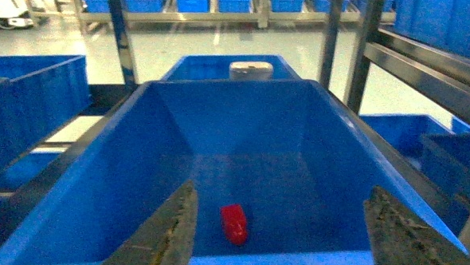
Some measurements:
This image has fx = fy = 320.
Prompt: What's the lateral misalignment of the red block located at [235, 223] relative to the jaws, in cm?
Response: left: 3.6 cm

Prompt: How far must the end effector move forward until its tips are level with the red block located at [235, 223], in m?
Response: 0.245 m

